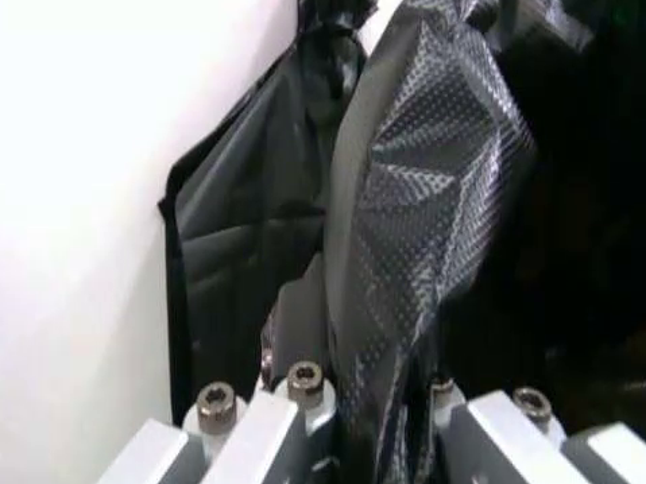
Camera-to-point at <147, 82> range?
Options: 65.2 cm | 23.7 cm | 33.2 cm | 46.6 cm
33.2 cm
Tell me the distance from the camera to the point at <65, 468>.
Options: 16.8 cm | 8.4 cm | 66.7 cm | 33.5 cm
33.5 cm
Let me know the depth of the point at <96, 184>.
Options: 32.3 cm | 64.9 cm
32.3 cm
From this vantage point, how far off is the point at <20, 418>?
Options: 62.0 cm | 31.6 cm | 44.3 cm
31.6 cm
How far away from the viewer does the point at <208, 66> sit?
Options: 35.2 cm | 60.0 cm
35.2 cm
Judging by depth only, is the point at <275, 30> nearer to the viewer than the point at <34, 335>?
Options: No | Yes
No
